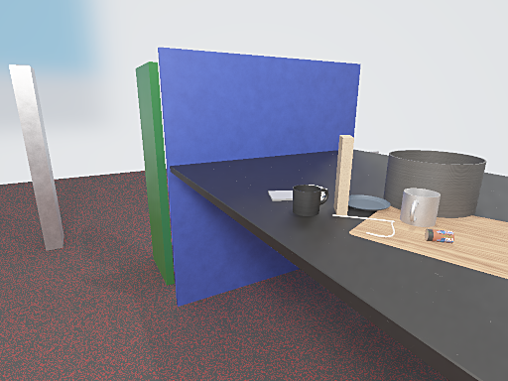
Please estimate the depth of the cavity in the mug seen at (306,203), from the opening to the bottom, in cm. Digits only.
6.2
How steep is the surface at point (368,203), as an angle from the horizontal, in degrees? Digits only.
1
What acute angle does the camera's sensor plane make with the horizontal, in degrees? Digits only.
74
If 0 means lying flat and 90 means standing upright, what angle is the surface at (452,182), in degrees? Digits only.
90
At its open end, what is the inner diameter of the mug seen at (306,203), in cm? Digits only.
7.1
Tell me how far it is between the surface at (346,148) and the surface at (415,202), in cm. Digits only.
20.3
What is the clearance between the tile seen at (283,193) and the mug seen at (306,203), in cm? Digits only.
6.6
